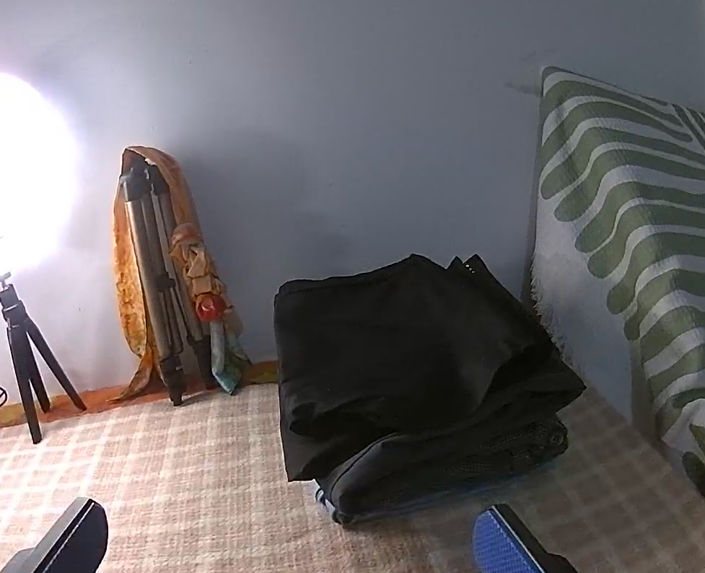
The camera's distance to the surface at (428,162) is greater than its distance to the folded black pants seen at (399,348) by 20.2 centimetres.
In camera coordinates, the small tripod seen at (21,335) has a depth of 44.7 centimetres.
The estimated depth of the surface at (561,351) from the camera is 58.0 centimetres.
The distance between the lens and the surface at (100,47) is 42.6 centimetres.
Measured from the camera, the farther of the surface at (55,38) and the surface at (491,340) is the surface at (55,38).
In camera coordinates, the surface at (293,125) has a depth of 53.5 centimetres.
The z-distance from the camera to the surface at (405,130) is 57.1 centimetres.
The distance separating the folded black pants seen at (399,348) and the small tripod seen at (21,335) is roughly 46.0 centimetres.
